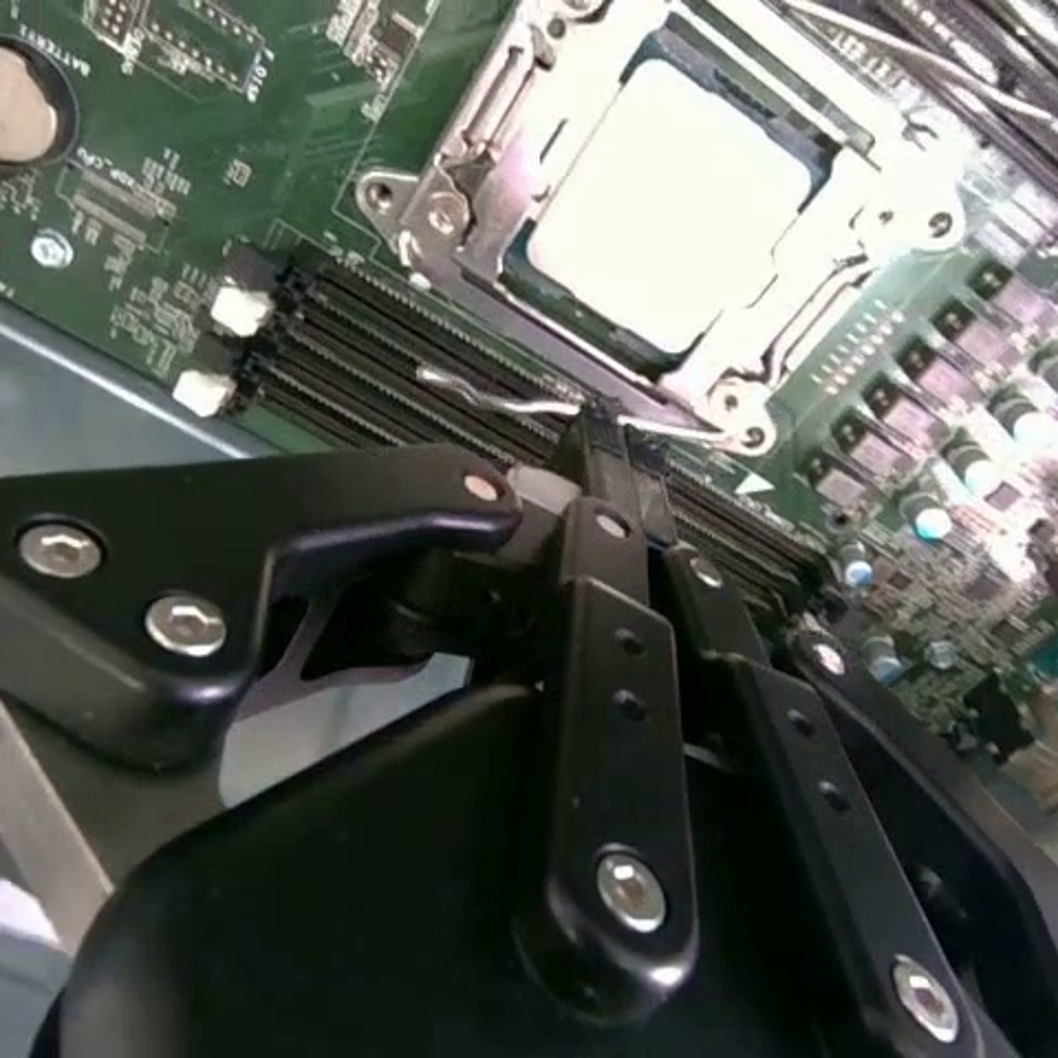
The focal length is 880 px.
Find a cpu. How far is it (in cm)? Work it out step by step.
Pixel: (684, 186)
Edge pixels: (605, 316), (741, 113)
Span in the image = √((741 − 605)² + (316 − 113)²) = 244 px
Actual span ≈ 4.3 cm
Distance from the camera = focal length × actual span ÷ span in the image = 880 × 4.3 ÷ 244 = 15.5 cm
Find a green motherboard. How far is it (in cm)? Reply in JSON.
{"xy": [168, 199], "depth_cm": 17.2}
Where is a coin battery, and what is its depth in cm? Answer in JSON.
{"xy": [1, 100], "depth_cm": 15.8}
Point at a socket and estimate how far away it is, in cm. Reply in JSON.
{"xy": [477, 210], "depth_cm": 16.5}
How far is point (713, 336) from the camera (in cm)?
17.6
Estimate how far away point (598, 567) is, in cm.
10.7
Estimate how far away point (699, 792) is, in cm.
8.6
